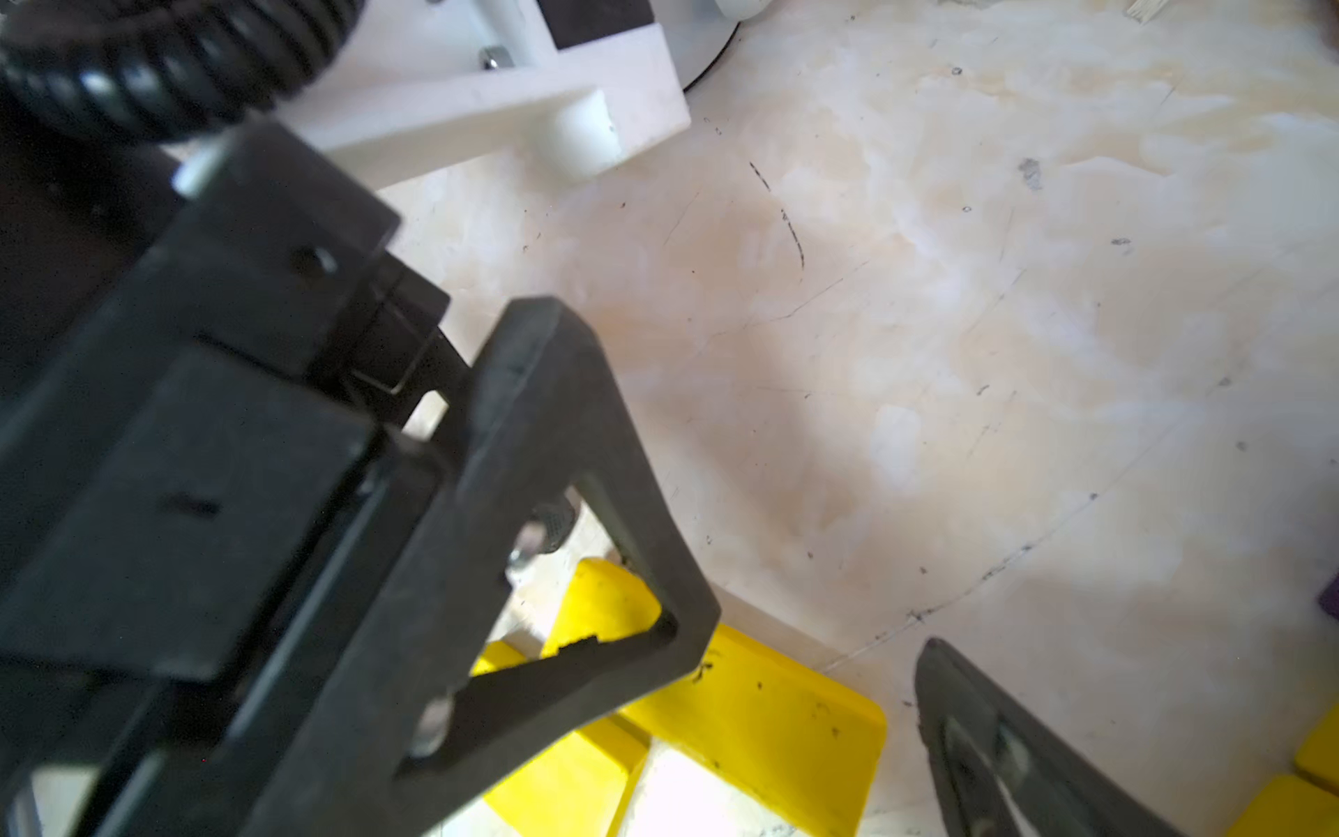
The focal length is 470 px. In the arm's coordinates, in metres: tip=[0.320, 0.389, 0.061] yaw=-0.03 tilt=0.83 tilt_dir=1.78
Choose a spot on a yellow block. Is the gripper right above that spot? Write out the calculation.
Yellow block: at (769, 725)
Where the gripper would land: (685, 672)
Offset right in the image ~ 0.016 m
Offset up in the image ~ -0.014 m
Image right, in the arm's axes = (cos(yaw), sin(yaw)) = (cos(-0.03), sin(-0.03)) = (1.000, -0.030)
Image up, in the arm's axes = (-sin(yaw), cos(yaw)) = (0.030, 1.000)
Move = offset right * image right + offset up * image up = 0.016 * (1.000, -0.030) + (-0.014) * (0.030, 1.000) = (0.016, -0.014) m
Target = tip + move = (0.320, 0.389) + (0.016, -0.014) = (0.336, 0.375) m
Length of the move = sqrt(0.016**2 + (-0.014)**2) = 0.021 m
Lined up (within 0.02 m)? 0.021 >= 0.02, so no
